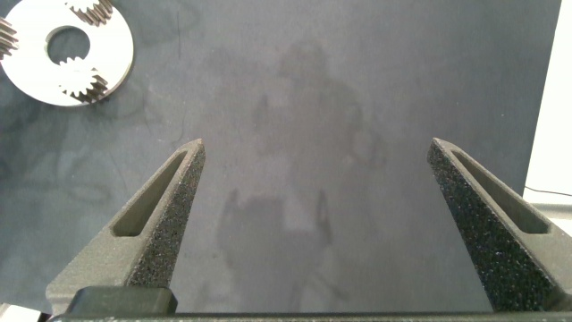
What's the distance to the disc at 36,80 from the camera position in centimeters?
32.3 cm.
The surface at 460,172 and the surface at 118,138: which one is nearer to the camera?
The surface at 460,172.
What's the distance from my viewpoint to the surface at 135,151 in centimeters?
33.6 cm.
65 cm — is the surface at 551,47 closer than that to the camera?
Yep.
